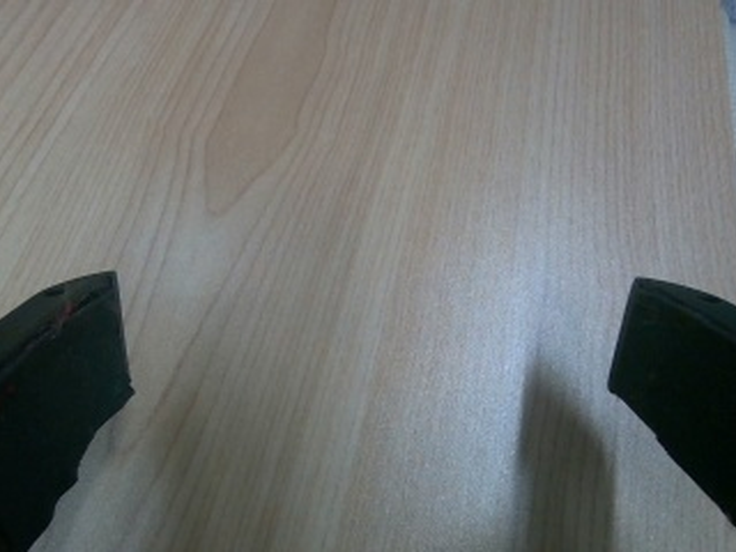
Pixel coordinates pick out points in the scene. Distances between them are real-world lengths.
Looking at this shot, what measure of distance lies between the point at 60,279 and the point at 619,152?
0.146 meters

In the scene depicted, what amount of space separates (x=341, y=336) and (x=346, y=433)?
2.1 cm

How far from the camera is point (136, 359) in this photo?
0.106 m

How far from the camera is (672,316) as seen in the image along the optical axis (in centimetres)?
7.9

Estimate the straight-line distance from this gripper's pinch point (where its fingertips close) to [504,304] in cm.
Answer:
3.2

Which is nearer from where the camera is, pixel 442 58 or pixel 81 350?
pixel 81 350

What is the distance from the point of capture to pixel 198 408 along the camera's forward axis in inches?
4.02

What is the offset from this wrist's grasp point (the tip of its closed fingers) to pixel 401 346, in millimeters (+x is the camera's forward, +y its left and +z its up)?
(-3, -8, -8)

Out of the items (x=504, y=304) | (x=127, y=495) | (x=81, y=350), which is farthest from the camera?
(x=504, y=304)

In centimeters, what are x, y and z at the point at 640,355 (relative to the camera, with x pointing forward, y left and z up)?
(8.5, -4.4, -1.3)

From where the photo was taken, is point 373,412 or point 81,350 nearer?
point 81,350

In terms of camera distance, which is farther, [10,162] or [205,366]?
[10,162]

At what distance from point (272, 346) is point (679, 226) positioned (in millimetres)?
104

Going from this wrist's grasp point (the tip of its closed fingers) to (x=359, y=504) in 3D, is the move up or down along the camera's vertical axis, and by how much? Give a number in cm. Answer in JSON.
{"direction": "down", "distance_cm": 3.7}

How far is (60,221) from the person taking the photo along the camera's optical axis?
0.393 ft

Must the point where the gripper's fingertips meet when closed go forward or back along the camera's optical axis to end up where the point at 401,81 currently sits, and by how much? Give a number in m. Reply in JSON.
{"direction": "forward", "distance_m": 0.032}

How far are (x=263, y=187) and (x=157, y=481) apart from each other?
0.239ft

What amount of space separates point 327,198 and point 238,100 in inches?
1.69

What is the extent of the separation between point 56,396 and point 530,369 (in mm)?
90

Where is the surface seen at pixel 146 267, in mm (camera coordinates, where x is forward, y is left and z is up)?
(115, 53, 2)

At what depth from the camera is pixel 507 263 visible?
4.81 inches

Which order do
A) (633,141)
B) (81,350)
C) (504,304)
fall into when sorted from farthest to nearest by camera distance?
1. (633,141)
2. (504,304)
3. (81,350)

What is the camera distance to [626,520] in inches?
3.92

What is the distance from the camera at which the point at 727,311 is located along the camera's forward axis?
0.248 ft

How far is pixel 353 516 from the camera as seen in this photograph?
0.314 ft

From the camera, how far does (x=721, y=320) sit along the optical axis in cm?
7.3

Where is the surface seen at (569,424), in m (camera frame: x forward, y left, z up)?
(0.107, -0.041, -0.031)
